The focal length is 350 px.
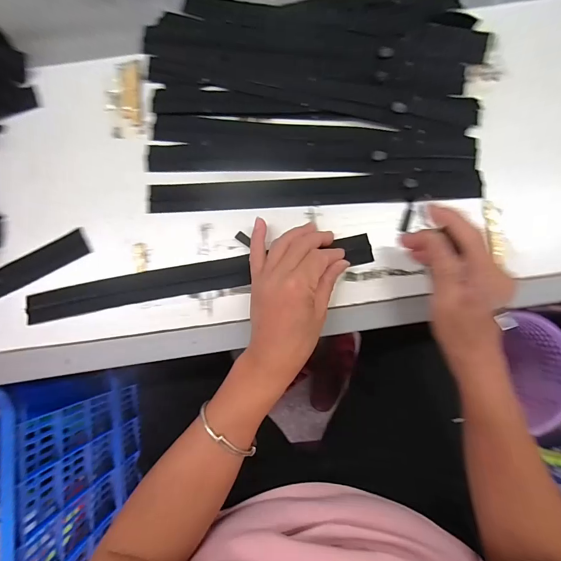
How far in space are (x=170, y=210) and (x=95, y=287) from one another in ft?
0.361

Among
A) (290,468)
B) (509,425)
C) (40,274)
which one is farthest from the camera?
(290,468)

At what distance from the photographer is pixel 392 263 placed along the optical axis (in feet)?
1.163

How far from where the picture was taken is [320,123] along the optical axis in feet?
1.212

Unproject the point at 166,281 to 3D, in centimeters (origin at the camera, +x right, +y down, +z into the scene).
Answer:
(-11.6, 0.1, 35.2)

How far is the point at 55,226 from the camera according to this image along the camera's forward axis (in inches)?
14.09

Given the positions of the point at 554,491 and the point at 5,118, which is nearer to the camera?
the point at 554,491

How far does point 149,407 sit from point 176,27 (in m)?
0.461

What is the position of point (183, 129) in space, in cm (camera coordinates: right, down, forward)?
(-10.7, -16.6, 37.6)

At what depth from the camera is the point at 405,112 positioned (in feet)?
1.180

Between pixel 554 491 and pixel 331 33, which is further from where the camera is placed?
pixel 331 33

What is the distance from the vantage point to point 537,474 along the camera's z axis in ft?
1.016

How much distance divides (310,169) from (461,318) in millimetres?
207

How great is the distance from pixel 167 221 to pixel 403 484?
0.438 m

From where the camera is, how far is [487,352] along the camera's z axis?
0.963 feet

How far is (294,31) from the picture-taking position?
14.93 inches

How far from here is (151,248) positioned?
0.361 meters

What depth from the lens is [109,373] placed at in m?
0.753

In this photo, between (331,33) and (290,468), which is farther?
(290,468)

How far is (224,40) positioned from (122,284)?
29.7 centimetres

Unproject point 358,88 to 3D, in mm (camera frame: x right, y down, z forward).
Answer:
(83, -205, 366)

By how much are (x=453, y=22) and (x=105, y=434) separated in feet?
2.922

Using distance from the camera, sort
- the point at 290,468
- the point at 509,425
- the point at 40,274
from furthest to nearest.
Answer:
the point at 290,468, the point at 40,274, the point at 509,425
